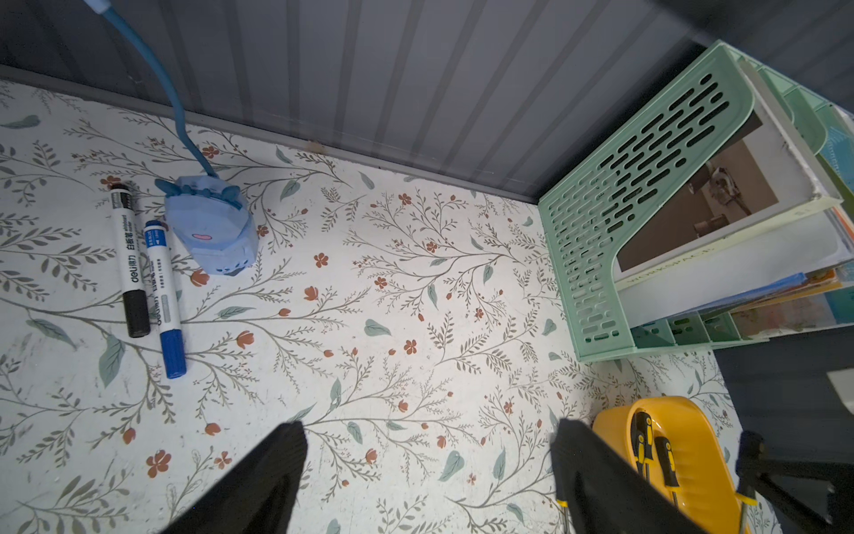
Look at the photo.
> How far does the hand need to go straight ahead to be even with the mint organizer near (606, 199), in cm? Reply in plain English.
The gripper's remaining advance to be level with the mint organizer near (606, 199) is 33.2 cm.
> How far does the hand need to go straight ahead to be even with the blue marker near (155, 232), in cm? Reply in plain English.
The gripper's remaining advance to be level with the blue marker near (155, 232) is 20.3 cm.
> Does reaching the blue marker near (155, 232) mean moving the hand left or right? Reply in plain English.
Aligning the TCP with the blue marker near (155, 232) requires a shift to the left.
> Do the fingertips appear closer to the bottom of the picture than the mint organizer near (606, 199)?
Yes.
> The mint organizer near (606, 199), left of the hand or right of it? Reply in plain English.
To bring the tool in line with the mint organizer near (606, 199), nudge it right.
